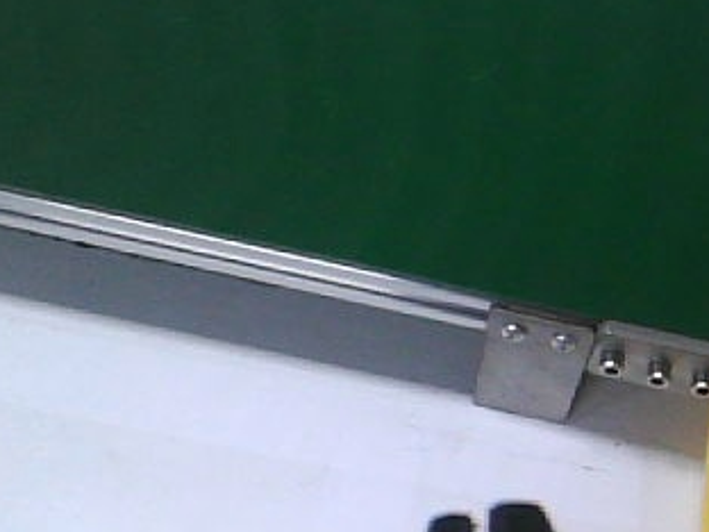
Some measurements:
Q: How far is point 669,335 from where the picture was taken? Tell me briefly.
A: About 13 in from the camera.
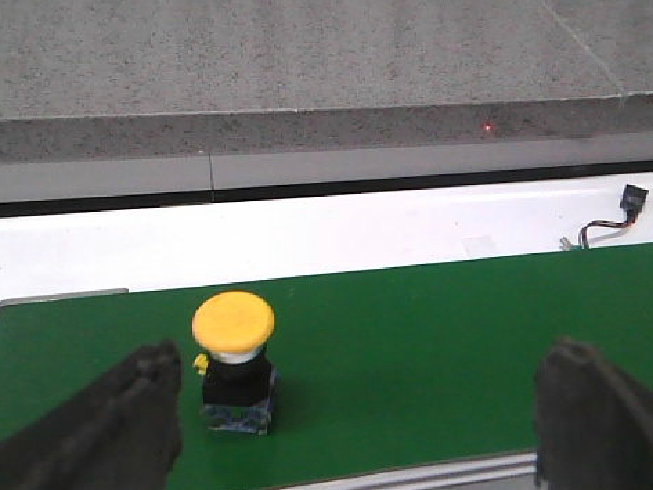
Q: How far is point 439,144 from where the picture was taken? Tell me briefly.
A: About 24 in from the camera.
